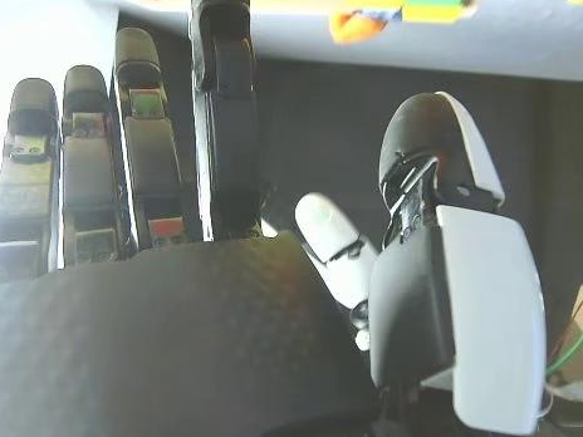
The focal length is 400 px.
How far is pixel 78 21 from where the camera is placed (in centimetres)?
42.3

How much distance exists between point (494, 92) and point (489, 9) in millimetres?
489

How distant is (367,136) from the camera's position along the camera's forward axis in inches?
30.01

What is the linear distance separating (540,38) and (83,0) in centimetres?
47.9

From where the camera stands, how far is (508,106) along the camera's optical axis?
775 millimetres

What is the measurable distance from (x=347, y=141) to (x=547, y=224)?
1.583 ft

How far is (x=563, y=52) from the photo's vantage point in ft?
1.45

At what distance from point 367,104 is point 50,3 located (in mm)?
531

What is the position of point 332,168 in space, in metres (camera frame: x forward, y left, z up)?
(0.779, -0.077, 0.095)

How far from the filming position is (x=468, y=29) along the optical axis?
0.40 metres

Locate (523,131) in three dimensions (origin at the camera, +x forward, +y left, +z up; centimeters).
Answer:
(80.0, -44.7, 16.9)

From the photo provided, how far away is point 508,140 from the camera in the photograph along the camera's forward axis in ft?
2.63

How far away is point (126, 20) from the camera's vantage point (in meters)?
0.50

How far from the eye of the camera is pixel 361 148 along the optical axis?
2.520ft

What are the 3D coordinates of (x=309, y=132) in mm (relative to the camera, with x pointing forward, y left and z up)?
(767, -34, 163)

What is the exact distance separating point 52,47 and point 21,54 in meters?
0.04

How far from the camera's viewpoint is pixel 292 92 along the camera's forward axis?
29.59 inches
